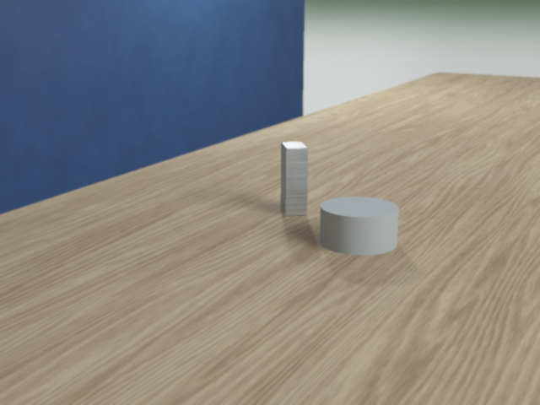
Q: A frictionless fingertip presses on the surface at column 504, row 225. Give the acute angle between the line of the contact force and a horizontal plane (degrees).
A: ~90°
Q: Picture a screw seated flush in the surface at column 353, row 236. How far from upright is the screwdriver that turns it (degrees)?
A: ~90°
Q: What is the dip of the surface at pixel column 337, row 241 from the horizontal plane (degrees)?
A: ~90°
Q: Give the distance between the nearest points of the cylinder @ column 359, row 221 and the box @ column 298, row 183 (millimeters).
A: ~49 mm
